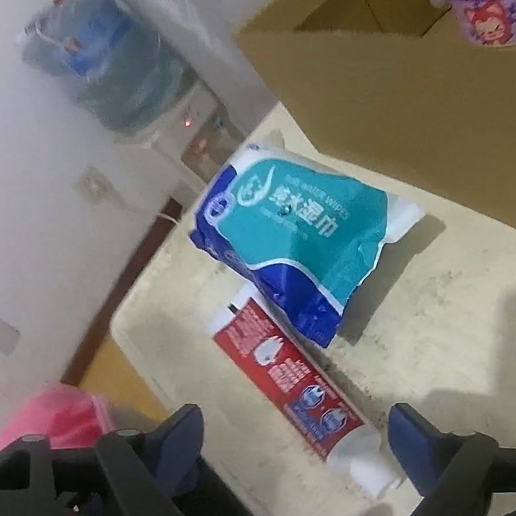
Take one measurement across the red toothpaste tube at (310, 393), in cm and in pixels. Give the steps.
Actual size ≈ 2.7 cm
Opposite edges: (285, 416), (328, 379)
Apparent size = √((328 - 285)² + (416 - 379)²) = 57 px
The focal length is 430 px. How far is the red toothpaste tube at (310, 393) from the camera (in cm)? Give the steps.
Depth = focal length · actual size / apparent size = 430 · 2.7 / 57 = 20.4 cm
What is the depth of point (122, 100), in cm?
89.7
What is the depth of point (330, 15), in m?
0.25
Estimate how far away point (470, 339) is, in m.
0.18
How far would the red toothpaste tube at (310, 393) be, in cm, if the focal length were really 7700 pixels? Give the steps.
Depth = focal length · actual size / apparent size = 7700 · 2.7 / 57 = 364.7 cm
